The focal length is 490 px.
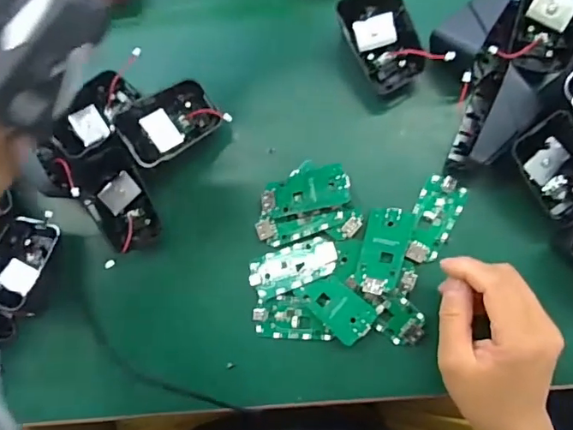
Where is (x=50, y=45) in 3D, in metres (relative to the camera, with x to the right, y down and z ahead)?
(-0.097, -0.068, 0.212)

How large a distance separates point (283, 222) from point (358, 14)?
15.1cm

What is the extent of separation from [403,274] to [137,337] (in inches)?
8.53

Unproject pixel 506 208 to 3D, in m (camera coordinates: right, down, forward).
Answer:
(0.162, -0.003, 0.361)

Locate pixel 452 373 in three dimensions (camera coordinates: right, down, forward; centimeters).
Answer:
(10.5, 10.1, 29.8)

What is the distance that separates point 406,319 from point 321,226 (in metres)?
0.090

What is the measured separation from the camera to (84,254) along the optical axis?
1.284 ft

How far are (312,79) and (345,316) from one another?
20.4 centimetres

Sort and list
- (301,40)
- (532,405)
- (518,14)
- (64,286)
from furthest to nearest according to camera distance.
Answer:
(301,40)
(64,286)
(518,14)
(532,405)

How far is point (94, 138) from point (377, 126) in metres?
0.208

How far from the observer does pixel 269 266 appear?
14.06 inches

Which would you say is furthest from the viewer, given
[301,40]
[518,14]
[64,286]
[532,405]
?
[301,40]

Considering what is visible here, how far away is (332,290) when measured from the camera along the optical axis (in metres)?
0.348

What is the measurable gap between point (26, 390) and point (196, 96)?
0.258m

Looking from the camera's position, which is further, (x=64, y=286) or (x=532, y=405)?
(x=64, y=286)

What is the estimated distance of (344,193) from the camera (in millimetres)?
349

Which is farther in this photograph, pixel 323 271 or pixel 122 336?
pixel 122 336

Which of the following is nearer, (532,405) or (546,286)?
(532,405)

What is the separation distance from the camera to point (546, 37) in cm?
35.0

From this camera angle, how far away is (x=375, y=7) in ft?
1.158

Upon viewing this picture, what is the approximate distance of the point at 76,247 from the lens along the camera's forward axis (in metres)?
0.389

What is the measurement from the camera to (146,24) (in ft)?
1.418

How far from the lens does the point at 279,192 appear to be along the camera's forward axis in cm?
36.1
